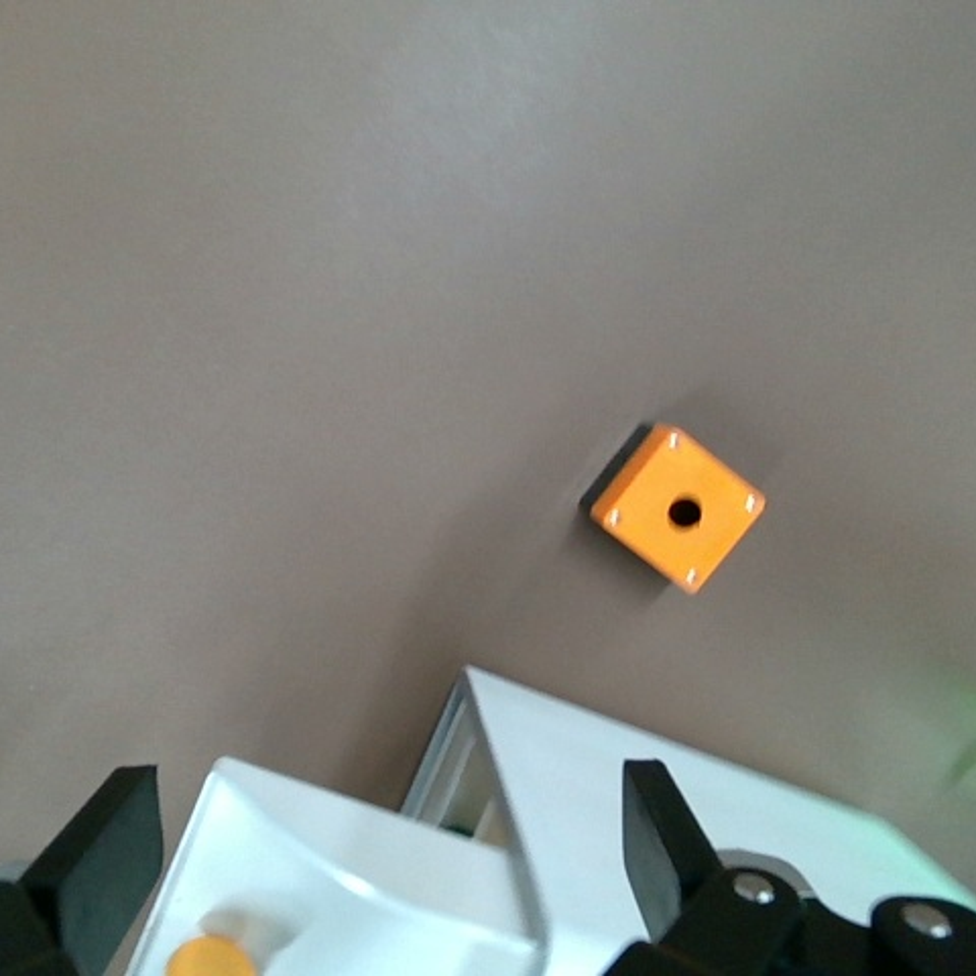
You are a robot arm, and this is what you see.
**Question:** Is the target, the orange box @ 676,503, left or right of where the fingers are?
1: right 2: left
**Answer:** 1

**Question:** How much further along its pointing direction must the tool tip go to reach the level of the orange box @ 676,503?
1: 150.3 centimetres 2: 90.0 centimetres 3: 53.9 centimetres 4: 32.3 centimetres
**Answer:** 4

